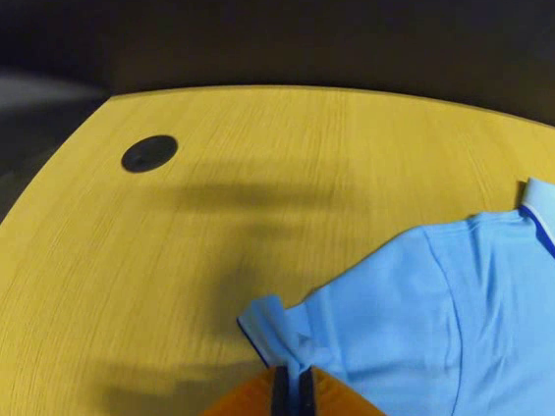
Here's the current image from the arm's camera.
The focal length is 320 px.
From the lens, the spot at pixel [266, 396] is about 10 cm away.
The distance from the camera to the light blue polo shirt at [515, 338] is 13 cm.
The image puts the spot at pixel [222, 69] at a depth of 31 cm.
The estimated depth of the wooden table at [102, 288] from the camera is 18 cm.
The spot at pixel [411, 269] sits 17 cm from the camera.
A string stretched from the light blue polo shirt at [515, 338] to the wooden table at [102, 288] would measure 26 cm.
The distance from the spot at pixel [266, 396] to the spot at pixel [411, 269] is 11 cm.
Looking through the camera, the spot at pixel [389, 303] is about 16 cm away.
